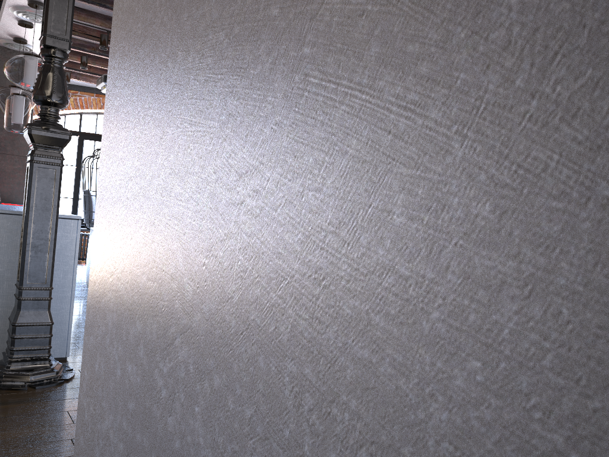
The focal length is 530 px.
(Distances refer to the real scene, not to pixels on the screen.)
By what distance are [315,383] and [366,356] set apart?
67 millimetres

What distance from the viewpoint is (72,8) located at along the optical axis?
8.80 feet

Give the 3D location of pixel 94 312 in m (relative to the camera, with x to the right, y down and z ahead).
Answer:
(-0.41, 0.16, 1.03)

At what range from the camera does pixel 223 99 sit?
1.97ft

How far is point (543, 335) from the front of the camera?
10.3 inches

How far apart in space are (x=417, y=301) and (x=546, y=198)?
0.34 feet

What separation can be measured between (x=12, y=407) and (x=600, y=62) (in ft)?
8.64

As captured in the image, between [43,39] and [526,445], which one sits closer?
[526,445]

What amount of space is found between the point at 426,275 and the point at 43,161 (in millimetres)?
2723

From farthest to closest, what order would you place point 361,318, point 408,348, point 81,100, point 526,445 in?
point 81,100 > point 361,318 > point 408,348 > point 526,445

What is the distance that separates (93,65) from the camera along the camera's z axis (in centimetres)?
645

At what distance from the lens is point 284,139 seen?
1.58 ft

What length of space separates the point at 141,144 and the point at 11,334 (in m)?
2.24

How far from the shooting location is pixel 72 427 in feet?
7.08

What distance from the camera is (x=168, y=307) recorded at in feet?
2.29

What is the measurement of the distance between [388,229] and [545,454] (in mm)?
162

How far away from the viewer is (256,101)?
21.0 inches

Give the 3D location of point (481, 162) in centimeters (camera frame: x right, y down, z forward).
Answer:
(10, -4, 30)

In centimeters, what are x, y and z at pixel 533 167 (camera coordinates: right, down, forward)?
(12, -3, 27)

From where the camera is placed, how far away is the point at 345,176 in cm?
40

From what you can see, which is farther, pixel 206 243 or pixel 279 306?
pixel 206 243

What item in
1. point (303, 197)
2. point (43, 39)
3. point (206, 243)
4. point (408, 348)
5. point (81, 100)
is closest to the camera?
point (408, 348)

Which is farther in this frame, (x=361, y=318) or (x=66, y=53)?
(x=66, y=53)
